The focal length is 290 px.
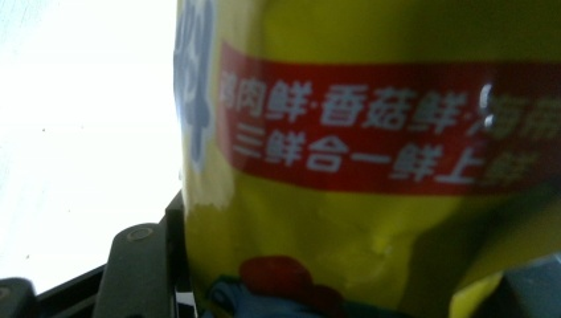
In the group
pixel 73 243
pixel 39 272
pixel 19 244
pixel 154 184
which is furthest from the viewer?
pixel 154 184

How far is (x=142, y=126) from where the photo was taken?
1.095 feet

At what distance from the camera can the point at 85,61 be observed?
21.5cm

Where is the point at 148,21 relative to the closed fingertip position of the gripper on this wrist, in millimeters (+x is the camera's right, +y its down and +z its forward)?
(-139, -142, 171)

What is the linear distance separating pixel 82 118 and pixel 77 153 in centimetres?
3.0

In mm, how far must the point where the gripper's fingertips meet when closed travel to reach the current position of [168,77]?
317

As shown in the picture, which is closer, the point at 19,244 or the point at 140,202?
the point at 19,244

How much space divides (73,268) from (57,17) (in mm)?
227

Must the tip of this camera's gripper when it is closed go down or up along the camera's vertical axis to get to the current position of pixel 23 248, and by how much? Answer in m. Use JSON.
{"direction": "down", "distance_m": 0.059}

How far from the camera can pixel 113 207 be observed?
0.322 m

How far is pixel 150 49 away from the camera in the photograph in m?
0.303

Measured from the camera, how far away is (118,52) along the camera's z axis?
0.251 m

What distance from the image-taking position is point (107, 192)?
0.992 feet

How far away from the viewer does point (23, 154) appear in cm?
18.4

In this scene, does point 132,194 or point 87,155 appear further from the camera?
point 132,194

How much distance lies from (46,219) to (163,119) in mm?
195

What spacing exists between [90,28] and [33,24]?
47mm

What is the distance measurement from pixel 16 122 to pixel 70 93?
1.78 inches

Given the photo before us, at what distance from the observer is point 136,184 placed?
0.367 m

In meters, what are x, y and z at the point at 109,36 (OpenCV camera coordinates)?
(-0.139, -0.099, 0.232)

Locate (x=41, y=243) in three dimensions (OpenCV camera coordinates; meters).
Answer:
(-0.187, 0.066, 0.225)

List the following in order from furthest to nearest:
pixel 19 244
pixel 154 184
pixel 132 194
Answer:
pixel 154 184 > pixel 132 194 > pixel 19 244

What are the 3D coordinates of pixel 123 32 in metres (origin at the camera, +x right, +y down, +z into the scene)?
(-0.137, -0.110, 0.250)

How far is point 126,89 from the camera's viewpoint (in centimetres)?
27.9

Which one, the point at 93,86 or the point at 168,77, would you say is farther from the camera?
the point at 168,77

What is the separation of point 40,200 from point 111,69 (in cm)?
11.9
